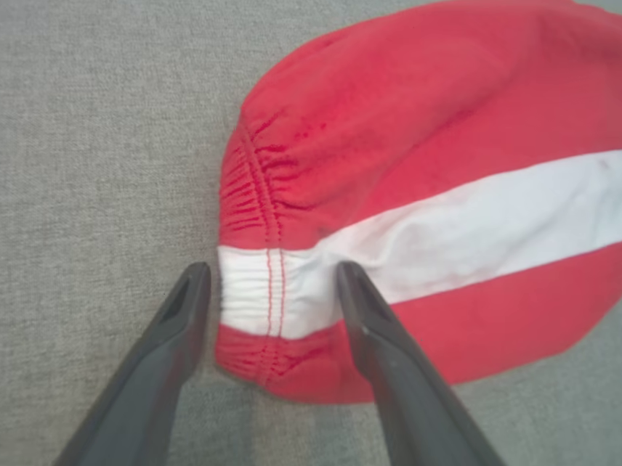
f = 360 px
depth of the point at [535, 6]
Approximately 5.7 inches.
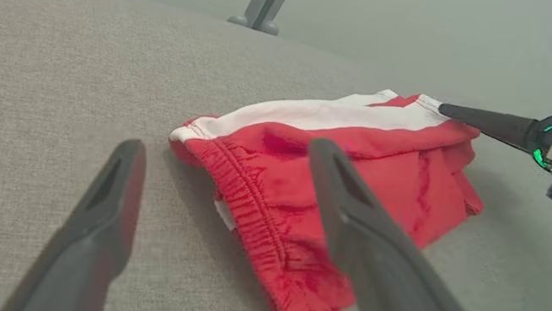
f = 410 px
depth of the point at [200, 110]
Approximately 12.0 inches.
